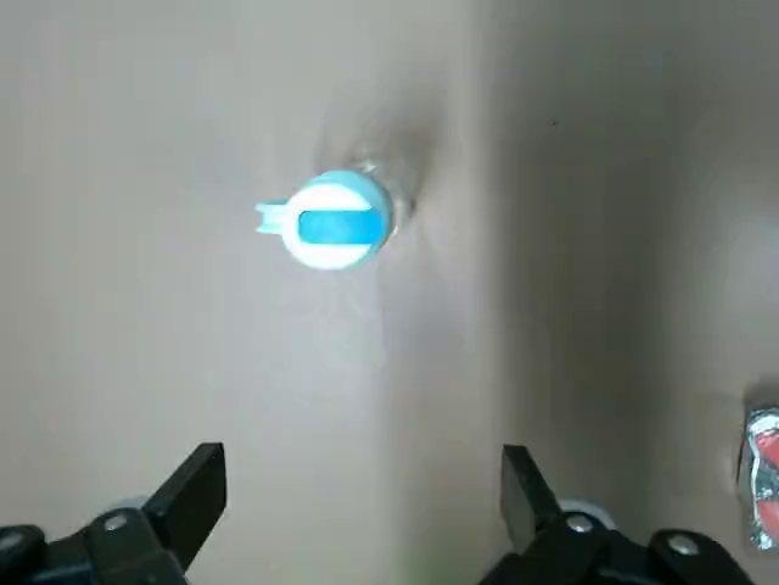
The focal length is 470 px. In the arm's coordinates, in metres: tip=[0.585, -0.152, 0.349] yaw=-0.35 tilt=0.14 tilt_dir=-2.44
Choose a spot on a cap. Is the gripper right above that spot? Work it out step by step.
Cap: pixel (334, 224)
Going straight down, the gripper lands at: (412, 265)
Gap right in the image ≈ -0.041 m
Gap up in the image ≈ 0.060 m
Image right, in the arm's axes = (cos(yaw), sin(yaw)) = (cos(-0.35), sin(-0.35)) = (0.939, -0.343)
Image up, in the arm's axes = (-sin(yaw), cos(yaw)) = (0.343, 0.939)
Move = gap right · image right + gap up · image up = -0.041 · (0.939, -0.343) + 0.060 · (0.343, 0.939) = (-0.018, 0.070) m
Target = tip + move = (0.585, -0.152) + (-0.018, 0.070) = (0.567, -0.082) m
Length of the move = √((-0.018)² + 0.070²) = 0.072 m
Lined up (within 0.02 m)? 0.072 ≥ 0.02, so no
